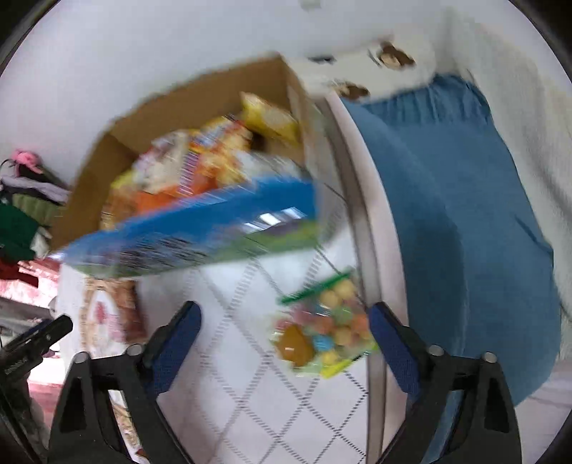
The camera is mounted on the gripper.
Which of point 113,366 and point 310,255 is at the front, depth-wise?
[A] point 113,366
[B] point 310,255
Answer: A
From this vantage point, how far off is the candy bag at 324,327?
[A] 9.8 cm
[B] 18.8 cm
Answer: B
Calculate the distance from the candy bag at 324,327 to point 381,203.
[A] 31.7 cm
[B] 20.6 cm
[C] 48.6 cm
[D] 13.4 cm
Answer: D
